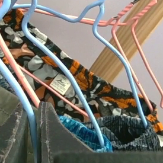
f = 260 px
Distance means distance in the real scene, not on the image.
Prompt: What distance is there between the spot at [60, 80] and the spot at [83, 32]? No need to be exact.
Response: 180 mm

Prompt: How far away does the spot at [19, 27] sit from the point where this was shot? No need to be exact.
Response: 322 mm

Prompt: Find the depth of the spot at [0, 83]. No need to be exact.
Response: 261 mm

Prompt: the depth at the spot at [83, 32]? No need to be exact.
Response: 508 mm

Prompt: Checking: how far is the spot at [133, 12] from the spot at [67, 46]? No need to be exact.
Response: 162 mm

